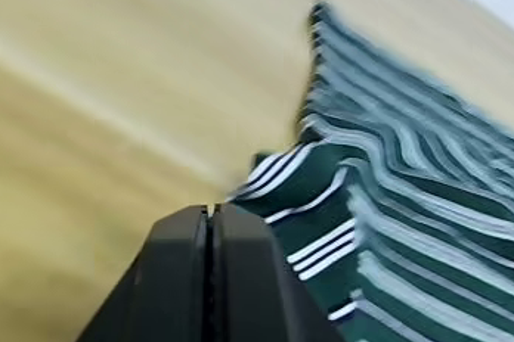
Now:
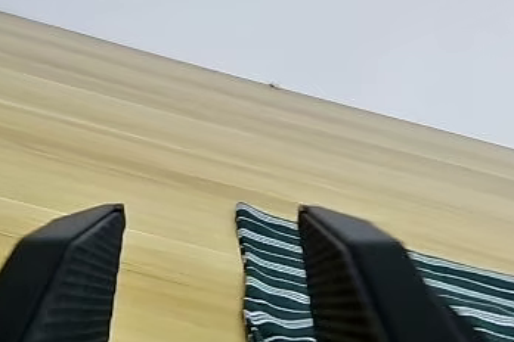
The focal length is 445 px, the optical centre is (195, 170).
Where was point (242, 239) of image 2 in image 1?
[316, 34]
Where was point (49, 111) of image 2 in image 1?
out of view
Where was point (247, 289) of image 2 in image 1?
[314, 78]
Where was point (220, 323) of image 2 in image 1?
[283, 97]
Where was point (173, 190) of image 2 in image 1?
out of view
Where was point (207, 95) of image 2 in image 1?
out of view
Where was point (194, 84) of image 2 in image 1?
out of view
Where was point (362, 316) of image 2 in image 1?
on the gripper
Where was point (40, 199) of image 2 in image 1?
out of view
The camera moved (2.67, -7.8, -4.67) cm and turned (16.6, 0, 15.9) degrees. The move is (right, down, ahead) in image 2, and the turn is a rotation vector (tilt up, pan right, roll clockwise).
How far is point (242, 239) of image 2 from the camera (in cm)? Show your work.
Match in image 1: (316, 34)
Lens distortion: small
With the camera's turn undone = (316, 34) rotated by (-16.6, 0, -15.9) degrees = (287, 139)
Parallax in y = 139 − 239 = -100 px
Pixels from centre = 139 − 170 = -31 px
Depth = (focal length × move down − pixels from centre × move ahead) ÷ parallax = (445 × (-7.8) − (-31) × (-4.67)) ÷ (-100) = (-3471 − 144.77) ÷ (-100) = -3615.77 ÷ (-100) = 36.2 cm
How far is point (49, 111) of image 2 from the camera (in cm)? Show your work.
Match in image 1: out of view, so can't triangulate
Estimated depth ≈ 50.8 cm
